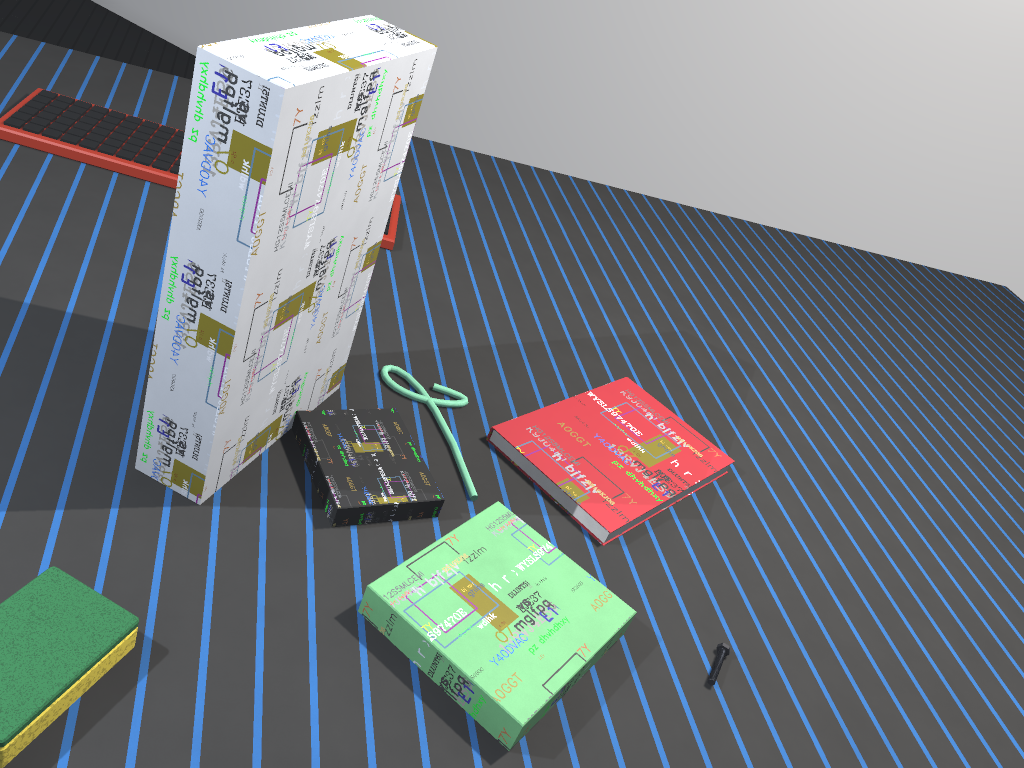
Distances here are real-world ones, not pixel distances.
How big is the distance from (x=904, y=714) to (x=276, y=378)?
550 mm

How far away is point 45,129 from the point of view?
3.238ft

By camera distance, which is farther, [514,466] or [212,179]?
[514,466]

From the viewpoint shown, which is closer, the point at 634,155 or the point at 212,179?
the point at 212,179

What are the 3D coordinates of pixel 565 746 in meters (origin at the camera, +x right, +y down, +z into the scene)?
(0.034, 0.234, 0.596)

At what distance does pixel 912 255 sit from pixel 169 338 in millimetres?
2444

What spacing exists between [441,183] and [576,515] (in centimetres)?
64.3

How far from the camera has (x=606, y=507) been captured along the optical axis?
30.90 inches

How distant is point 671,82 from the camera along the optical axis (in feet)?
8.866

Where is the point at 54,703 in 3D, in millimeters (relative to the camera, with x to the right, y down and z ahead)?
(-242, 169, 488)

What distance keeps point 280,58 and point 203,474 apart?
28.6 cm

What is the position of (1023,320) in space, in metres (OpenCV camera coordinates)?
(0.916, -0.114, 1.654)

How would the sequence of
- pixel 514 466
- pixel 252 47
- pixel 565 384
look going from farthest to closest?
pixel 565 384, pixel 514 466, pixel 252 47

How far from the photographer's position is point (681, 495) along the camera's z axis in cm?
85.4

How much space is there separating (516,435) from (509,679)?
276 millimetres

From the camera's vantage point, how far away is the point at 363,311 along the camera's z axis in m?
0.938

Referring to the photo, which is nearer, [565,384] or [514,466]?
[514,466]

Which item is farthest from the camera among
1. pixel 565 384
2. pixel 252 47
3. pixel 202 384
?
pixel 565 384

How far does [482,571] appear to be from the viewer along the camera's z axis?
0.658 metres

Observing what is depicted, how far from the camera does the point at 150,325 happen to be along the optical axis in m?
0.804

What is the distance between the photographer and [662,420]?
3.052 ft

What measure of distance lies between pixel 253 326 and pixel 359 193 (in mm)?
127

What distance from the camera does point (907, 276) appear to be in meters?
1.635
